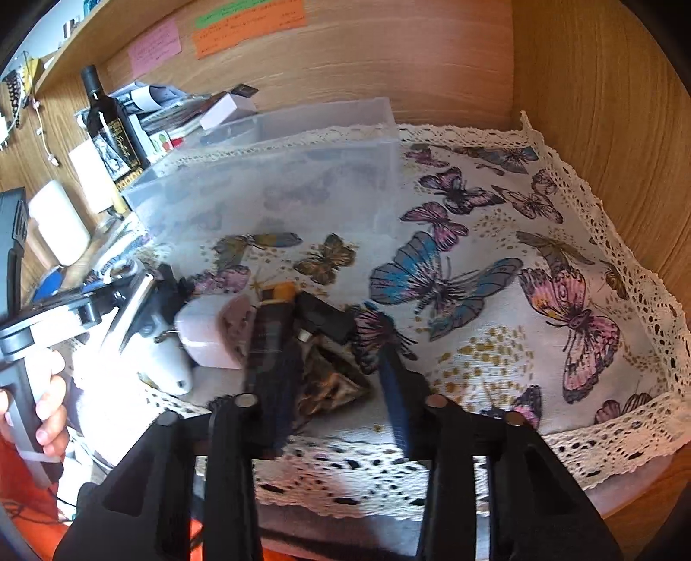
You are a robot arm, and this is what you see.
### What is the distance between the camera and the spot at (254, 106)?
0.364 meters from the camera.

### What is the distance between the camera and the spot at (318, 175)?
0.163 meters from the camera.

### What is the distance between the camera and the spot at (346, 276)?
0.171 meters from the camera.

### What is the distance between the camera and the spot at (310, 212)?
0.192 meters from the camera.

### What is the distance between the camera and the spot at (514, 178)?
0.229 meters from the camera.

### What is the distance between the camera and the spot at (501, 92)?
0.273 meters from the camera.

